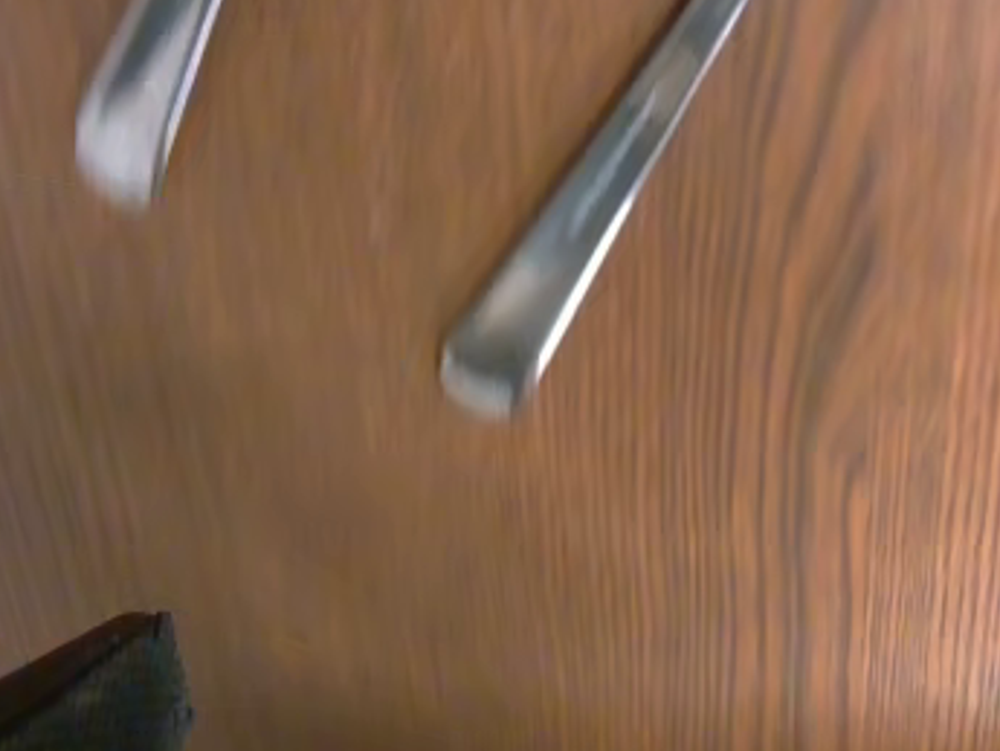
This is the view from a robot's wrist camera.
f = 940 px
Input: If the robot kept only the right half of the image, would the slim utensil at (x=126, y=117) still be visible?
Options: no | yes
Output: no
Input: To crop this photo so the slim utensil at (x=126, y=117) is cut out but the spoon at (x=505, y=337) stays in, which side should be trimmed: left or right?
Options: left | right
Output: left
